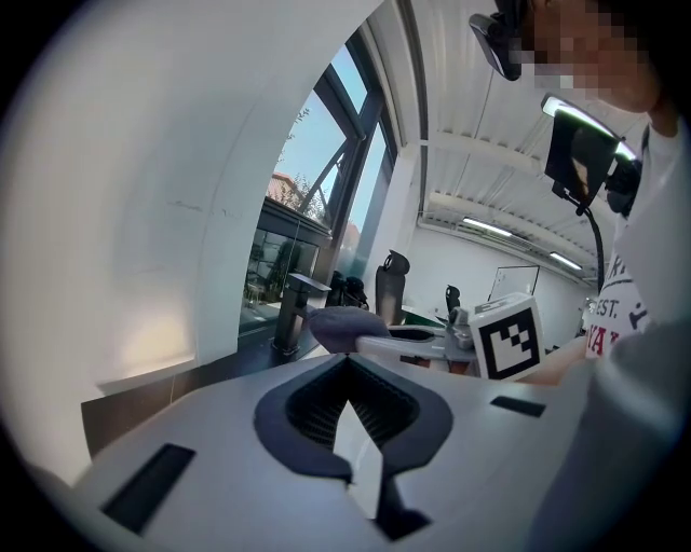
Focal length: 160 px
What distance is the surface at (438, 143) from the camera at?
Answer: about 1.64m
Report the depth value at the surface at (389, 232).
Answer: about 1.90m
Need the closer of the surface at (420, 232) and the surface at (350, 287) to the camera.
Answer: the surface at (350, 287)
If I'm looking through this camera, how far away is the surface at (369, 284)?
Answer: about 1.92m
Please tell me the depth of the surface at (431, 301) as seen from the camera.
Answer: about 4.02m
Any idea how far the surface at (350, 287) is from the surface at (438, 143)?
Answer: about 2.20m
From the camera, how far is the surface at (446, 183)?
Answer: about 2.75m
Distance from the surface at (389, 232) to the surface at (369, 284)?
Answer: about 0.67m
